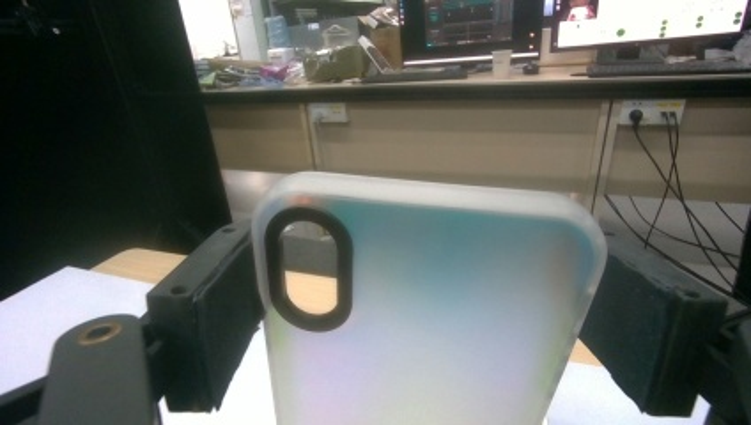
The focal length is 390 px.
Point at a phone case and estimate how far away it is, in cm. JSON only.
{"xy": [470, 262], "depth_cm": 7.6}
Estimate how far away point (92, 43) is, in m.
1.23
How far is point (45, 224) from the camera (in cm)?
117.2
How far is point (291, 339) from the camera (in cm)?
8.8
